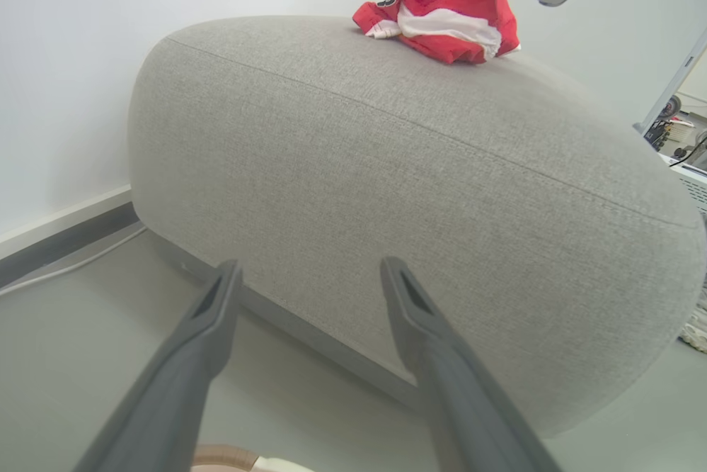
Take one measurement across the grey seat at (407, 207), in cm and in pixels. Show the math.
True span ≈ 50.9 cm
Opposite edges: (128, 119), (694, 298)
Span in pixels = √((694 - 128)² + (298 - 119)²) = 594 px
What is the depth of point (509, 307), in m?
0.251
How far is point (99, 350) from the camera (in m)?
0.405
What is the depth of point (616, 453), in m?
0.435
